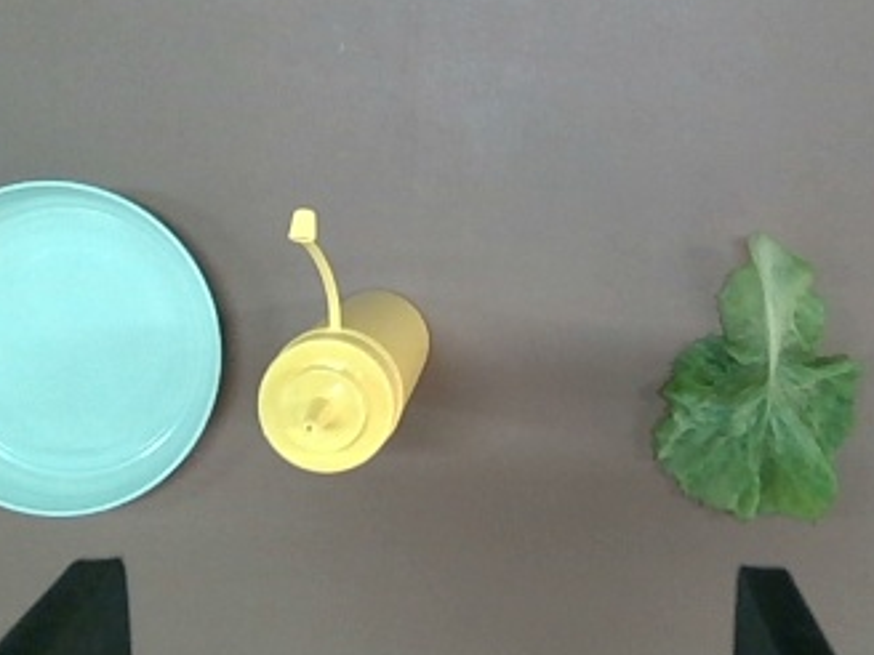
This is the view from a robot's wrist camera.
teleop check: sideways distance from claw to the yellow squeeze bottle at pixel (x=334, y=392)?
Left 0.063m
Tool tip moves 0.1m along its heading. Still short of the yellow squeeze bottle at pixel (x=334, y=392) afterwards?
Yes
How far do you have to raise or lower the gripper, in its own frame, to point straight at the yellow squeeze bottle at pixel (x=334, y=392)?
Down 0.049m
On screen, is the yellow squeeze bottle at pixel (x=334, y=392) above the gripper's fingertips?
Yes
